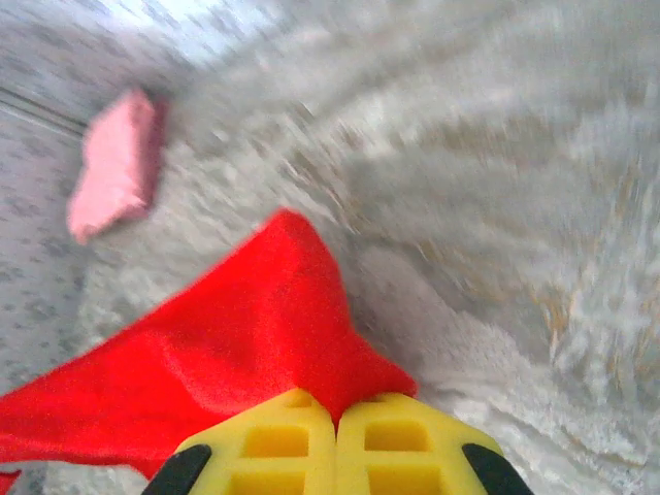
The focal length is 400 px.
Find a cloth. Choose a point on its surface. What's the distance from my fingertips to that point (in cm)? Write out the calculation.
Where the fingertips would meet: at (335, 400), depth ≈ 9.3 cm
Cloth: at (116, 186), depth ≈ 60.0 cm
Forward = object depth - fingertip depth = 60.0 - 9.3 = 50.7 cm
Right of the fingertips ≈ -32.4 cm
Down from the fingertips ≈ -12.8 cm
Distance = √(forward² + right² + down²) = √(50.7² + (-32.4)² + (-12.8)²) = 61.5 cm
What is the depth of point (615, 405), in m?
0.225
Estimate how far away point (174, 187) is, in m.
0.580
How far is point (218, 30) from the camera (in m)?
0.547
